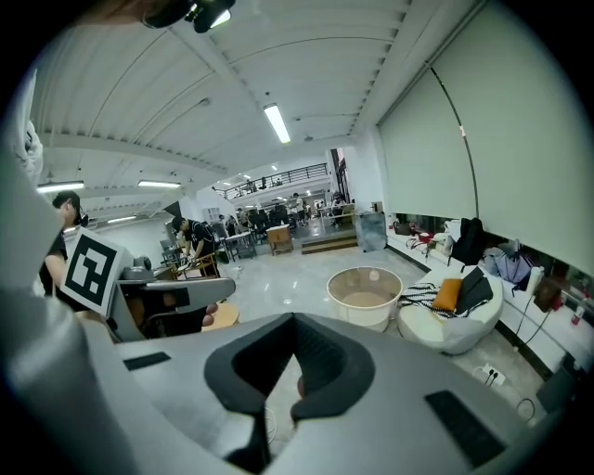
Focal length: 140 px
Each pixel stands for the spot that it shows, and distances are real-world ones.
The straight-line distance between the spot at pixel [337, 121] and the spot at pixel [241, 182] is 3.84 m.
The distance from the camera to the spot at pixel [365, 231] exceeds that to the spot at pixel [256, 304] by 0.92 m.
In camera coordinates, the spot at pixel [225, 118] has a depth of 1.70 m.
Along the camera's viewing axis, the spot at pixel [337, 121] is 2.46 m out.
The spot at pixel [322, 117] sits 2.24 m from the camera.
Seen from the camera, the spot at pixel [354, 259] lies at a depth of 2.55 m.
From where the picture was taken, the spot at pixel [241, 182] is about 4.85 m away.
